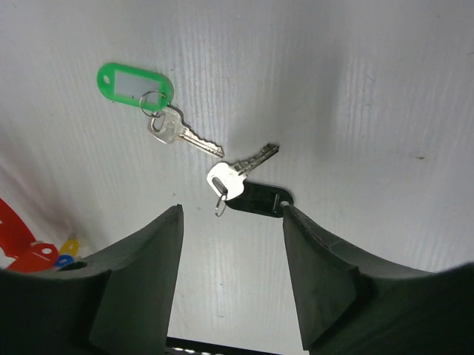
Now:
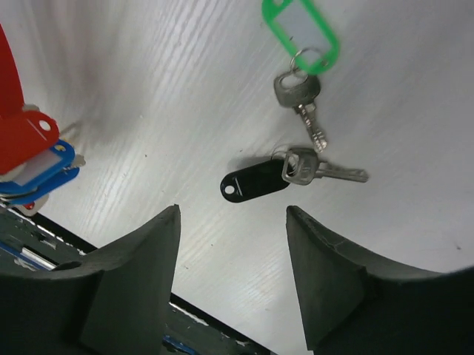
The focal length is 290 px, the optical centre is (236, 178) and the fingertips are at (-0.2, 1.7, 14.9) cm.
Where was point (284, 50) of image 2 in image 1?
[136, 107]
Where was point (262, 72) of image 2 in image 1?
[138, 130]
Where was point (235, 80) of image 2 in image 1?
[129, 148]
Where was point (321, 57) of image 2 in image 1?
[159, 92]
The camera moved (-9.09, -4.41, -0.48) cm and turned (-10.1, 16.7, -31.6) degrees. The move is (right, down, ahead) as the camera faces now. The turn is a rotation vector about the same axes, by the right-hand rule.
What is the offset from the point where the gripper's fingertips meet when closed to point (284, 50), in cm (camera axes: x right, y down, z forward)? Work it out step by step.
Same point in image 1: (136, 107)
Lens distortion: small
With the camera's turn undone = (136, 107) rotated by (10.1, -16.7, 31.6) degrees = (103, -42)
Disparity in x = 103 - 284 = -181 px
Pixels from centre = 103 - 236 = -133 px
Depth = (focal length × move right - pixels from centre × move ahead) / disparity = (290 × (-9.09) - (-133) × (-0.48)) / (-181) = (-2636.1 - 63.84) / (-181) = -2699.94 / (-181) = 14.9 cm
Right of the camera = (x - centre x) × depth / focal length = (284 - 236) × 14.9 / 290 = 2.5 cm
Down from the camera = (y - centre y) × depth / focal length = (50 - 178) × 14.9 / 290 = -6.6 cm
Offset = (right, down, depth) - fingertips = (2.5, -6.6, 14.9) - (-0.2, 1.7, 14.9) = (2.7, -8.3, 0.0) cm
Between the fingers? no
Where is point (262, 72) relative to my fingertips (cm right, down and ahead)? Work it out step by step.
Same point in image 1: (138, 130)
Lens distortion: small
With the camera's turn undone = (138, 130) rotated by (10.1, -16.7, 31.6) degrees = (91, -15)
Disparity in x = 91 - 262 = -171 px
Pixels from centre = 91 - 236 = -145 px
Depth = (focal length × move right - pixels from centre × move ahead) / disparity = (290 × (-9.09) - (-145) × (-0.48)) / (-171) = (-2636.1 - 69.6) / (-171) = -2705.7 / (-171) = 15.8 cm
Right of the camera = (x - centre x) × depth / focal length = (262 - 236) × 15.8 / 290 = 1.4 cm
Down from the camera = (y - centre y) × depth / focal length = (72 - 178) × 15.8 / 290 = -5.8 cm
Offset = (right, down, depth) - fingertips = (1.4, -5.8, 15.8) - (-0.2, 1.7, 14.9) = (1.6, -7.5, 0.9) cm
Between the fingers? no
